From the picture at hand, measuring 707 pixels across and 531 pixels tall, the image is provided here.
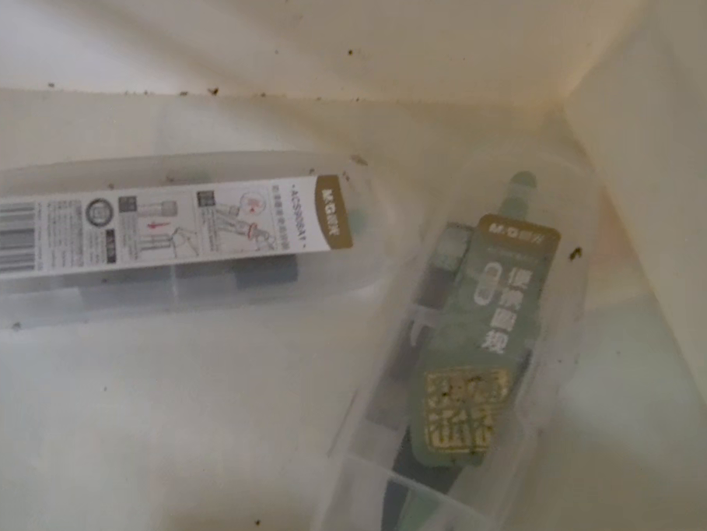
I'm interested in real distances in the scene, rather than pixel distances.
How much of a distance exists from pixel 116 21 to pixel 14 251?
0.078m

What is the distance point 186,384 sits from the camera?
0.140m

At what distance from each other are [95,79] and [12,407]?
109mm

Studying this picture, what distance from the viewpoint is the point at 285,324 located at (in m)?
0.152

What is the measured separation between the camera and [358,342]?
15.7cm

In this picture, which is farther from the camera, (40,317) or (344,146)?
(344,146)

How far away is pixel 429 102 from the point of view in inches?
7.86

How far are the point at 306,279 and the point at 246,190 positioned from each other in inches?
1.24

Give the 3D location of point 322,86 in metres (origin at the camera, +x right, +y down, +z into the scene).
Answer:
(-0.013, -0.058, 0.197)

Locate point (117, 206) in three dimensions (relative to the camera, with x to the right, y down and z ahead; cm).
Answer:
(-7.0, -1.6, 15.0)

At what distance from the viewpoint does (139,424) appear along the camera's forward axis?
13.3cm

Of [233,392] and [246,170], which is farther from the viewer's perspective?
[246,170]

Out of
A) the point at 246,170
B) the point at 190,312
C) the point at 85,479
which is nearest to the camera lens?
the point at 85,479

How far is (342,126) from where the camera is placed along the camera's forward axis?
0.187m

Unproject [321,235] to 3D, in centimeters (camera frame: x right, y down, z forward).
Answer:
(-1.1, -0.8, 16.2)

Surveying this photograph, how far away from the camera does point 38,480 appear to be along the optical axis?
123mm

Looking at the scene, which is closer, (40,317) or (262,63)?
(40,317)

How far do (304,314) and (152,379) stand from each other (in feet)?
0.155

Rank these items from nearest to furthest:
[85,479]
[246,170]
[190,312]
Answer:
[85,479] < [190,312] < [246,170]

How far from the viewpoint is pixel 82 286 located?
14.1cm

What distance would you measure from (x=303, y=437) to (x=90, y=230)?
83 mm

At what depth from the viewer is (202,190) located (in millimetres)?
158

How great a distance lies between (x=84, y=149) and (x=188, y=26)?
5.1cm
